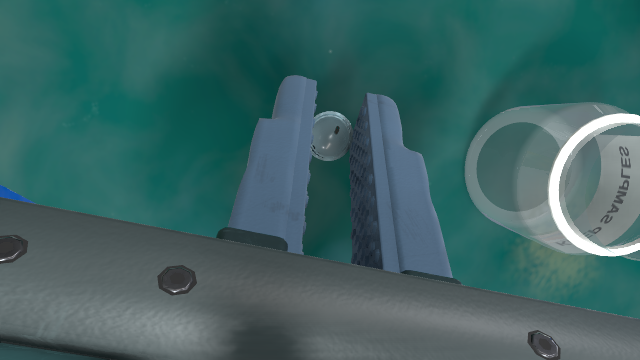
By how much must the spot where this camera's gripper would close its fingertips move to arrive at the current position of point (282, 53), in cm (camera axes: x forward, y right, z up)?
(6.5, -2.2, 3.6)

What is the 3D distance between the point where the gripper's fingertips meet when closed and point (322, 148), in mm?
12

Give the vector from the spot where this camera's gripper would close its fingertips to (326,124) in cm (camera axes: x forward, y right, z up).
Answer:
(0.3, -0.2, -0.3)

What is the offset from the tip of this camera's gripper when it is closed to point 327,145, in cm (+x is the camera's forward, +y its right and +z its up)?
(0.5, -0.2, -1.0)

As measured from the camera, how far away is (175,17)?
210 mm

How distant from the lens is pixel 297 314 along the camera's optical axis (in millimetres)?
60

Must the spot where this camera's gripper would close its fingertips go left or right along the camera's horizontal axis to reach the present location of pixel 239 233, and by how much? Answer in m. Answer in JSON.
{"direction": "left", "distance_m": 0.018}

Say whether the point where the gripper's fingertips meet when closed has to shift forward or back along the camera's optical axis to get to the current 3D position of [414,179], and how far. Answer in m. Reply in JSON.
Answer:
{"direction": "back", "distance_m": 0.038}

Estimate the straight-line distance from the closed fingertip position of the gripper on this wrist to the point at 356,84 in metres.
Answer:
0.074

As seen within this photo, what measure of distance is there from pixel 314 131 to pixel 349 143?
1.2cm

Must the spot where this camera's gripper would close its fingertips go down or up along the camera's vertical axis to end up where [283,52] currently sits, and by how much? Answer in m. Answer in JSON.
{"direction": "up", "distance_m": 0.037}

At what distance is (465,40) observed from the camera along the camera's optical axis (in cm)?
22.2

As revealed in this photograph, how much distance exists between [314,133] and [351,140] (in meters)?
0.013

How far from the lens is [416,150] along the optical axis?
8.94 inches

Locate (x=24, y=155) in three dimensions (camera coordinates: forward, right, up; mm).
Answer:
(211, -133, 11)

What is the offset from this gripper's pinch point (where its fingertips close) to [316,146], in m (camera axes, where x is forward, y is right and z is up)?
(0.003, -0.006, -0.011)

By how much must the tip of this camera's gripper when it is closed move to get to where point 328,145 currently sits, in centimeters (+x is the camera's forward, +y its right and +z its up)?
(0.5, -0.2, -1.0)

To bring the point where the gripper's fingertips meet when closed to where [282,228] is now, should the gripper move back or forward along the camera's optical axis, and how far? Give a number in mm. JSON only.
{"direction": "back", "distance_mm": 62}

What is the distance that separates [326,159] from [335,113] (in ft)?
0.049

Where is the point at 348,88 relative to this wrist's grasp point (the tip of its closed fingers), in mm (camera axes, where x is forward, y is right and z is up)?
(69, 9, 21)
